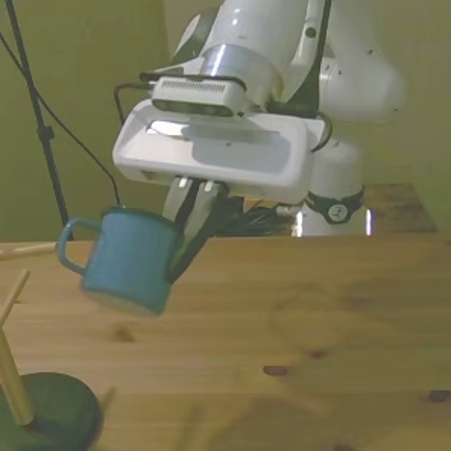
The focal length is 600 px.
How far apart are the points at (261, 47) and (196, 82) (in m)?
0.07
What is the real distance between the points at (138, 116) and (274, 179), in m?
0.17
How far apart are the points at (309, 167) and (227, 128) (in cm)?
9.0
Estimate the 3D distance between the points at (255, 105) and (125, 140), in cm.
13.6
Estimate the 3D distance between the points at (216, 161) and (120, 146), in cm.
10.7
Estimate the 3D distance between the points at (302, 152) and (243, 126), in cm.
6.7
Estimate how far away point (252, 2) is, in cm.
57.3
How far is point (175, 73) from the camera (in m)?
0.58
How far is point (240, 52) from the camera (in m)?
0.56
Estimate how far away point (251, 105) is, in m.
0.56
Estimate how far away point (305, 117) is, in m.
0.56
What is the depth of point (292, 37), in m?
0.59
